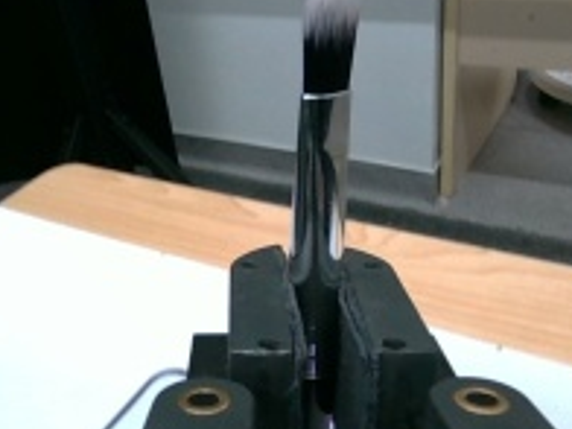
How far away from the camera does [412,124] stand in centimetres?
142.9

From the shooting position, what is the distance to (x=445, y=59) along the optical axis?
1326 mm

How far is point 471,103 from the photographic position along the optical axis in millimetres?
1486

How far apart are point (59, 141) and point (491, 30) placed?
1.01 m

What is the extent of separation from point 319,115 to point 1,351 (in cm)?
30.0

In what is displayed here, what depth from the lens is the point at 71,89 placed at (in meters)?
1.45

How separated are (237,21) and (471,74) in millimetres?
533

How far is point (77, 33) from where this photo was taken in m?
1.38

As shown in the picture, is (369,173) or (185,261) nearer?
(185,261)

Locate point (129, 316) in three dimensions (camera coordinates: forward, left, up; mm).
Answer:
(341, 86, -56)

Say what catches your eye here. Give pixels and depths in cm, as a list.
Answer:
- fluffy-tipped brush [325, 132]: 8.8 cm

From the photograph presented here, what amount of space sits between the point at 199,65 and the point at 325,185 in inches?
61.10

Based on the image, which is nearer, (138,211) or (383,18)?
(138,211)

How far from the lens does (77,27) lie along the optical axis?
1377mm

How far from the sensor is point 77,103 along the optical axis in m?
1.46

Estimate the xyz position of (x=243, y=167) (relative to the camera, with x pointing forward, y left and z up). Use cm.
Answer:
(167.9, 11.3, 12.0)

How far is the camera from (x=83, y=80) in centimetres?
141.9

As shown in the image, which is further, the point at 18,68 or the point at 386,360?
the point at 18,68
